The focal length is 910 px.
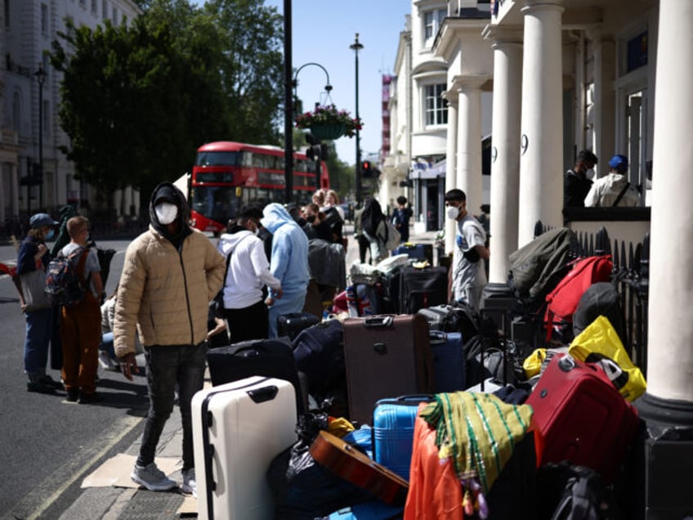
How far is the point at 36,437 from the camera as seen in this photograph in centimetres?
745

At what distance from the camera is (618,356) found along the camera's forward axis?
511 cm

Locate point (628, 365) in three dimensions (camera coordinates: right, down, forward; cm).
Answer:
(159, 59, 511)

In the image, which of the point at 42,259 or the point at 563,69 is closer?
the point at 42,259

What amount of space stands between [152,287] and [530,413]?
272 cm

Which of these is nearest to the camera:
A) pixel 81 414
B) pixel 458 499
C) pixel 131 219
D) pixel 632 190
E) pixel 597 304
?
pixel 458 499

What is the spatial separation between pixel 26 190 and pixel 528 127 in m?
56.9

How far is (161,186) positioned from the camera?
19.4ft

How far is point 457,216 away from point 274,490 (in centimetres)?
505

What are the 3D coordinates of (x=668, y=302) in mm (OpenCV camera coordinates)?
(1597, 213, 4500)

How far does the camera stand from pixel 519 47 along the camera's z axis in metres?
12.1

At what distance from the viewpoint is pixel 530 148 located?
9711 mm

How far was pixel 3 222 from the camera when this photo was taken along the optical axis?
4772cm

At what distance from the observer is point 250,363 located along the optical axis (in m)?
5.65

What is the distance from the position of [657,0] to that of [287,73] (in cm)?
521

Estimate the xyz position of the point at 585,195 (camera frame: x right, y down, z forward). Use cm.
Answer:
(302, -82, 1145)

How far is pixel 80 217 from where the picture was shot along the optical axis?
8.78 metres

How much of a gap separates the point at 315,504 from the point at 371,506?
29 cm

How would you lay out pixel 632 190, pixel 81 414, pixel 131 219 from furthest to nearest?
pixel 131 219 > pixel 632 190 > pixel 81 414

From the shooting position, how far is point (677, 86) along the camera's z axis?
446cm

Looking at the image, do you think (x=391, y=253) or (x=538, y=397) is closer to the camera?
(x=538, y=397)

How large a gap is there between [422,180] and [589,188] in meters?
39.7

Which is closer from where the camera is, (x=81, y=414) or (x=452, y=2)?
(x=81, y=414)
